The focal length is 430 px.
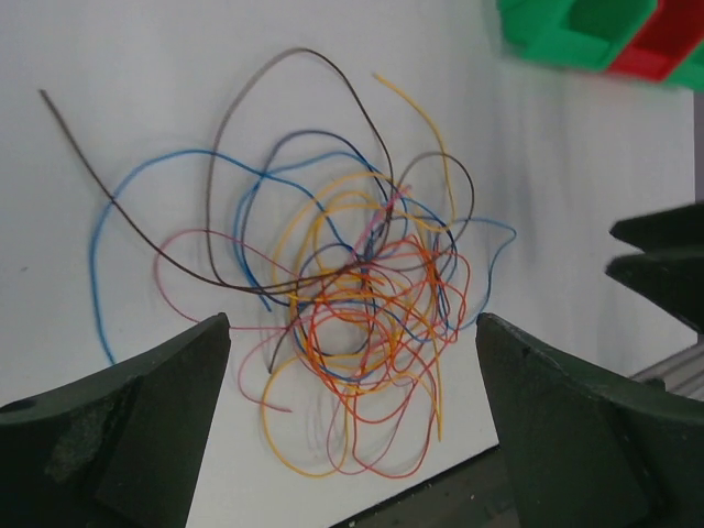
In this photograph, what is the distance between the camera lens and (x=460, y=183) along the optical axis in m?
0.374

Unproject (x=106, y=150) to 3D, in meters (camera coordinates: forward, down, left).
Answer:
(0.235, -0.065, 0.138)

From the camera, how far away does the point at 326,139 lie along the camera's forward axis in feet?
0.999

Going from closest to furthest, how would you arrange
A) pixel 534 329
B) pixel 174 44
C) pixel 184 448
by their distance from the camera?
pixel 184 448 < pixel 174 44 < pixel 534 329

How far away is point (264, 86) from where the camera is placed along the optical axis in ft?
0.918

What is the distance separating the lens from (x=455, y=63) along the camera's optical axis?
367 millimetres

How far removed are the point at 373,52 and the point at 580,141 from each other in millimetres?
274

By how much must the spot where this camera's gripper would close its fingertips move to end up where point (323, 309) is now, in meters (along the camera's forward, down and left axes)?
(0.160, 0.013, 0.021)

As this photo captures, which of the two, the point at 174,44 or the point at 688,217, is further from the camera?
the point at 688,217

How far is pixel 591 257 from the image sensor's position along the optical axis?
0.485 m

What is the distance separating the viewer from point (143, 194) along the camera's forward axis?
0.245 meters

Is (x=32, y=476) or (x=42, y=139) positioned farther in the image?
(x=42, y=139)

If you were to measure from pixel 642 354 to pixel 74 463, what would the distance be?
65.4 centimetres

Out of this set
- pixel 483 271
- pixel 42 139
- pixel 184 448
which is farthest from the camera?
pixel 483 271

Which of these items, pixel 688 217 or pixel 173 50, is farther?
pixel 688 217

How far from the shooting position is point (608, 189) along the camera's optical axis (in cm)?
49.9

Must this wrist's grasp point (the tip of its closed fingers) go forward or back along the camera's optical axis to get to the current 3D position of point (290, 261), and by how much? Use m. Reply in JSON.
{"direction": "forward", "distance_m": 0.145}

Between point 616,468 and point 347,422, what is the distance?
0.274 m

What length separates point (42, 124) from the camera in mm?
219

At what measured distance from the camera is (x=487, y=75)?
387mm

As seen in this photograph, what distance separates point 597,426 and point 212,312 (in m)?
0.235

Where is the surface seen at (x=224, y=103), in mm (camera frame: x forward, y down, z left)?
(267, -102, 82)

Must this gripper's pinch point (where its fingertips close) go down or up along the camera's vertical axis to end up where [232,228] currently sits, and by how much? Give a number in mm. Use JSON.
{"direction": "up", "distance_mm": 43}

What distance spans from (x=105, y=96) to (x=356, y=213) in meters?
0.172

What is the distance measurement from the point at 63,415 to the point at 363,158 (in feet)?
0.922

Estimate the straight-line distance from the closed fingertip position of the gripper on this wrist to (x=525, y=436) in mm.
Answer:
67

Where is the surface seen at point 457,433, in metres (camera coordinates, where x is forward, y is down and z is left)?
(0.386, 0.150, -0.091)
